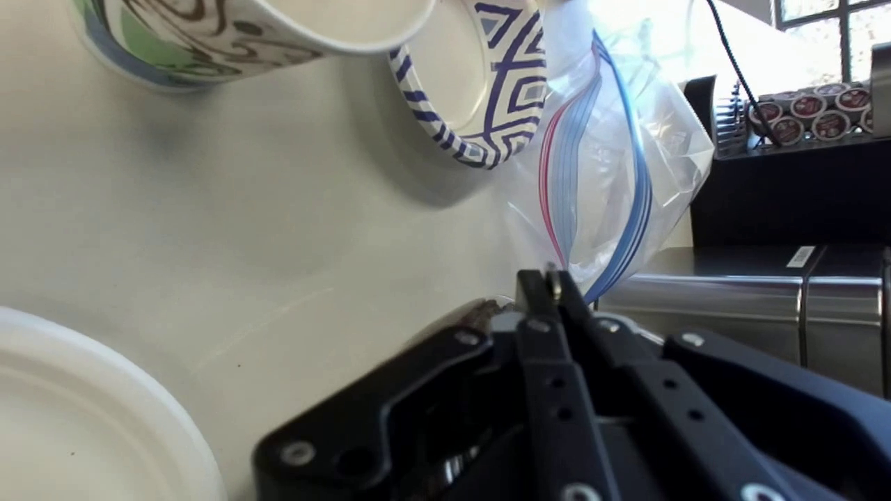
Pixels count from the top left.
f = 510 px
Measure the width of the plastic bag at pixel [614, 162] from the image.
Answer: Approximately 0.126 m
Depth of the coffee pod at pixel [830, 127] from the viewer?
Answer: Approximately 0.840 m
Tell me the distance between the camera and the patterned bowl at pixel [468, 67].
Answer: Approximately 0.352 m
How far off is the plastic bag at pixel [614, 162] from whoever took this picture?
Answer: Approximately 0.348 m
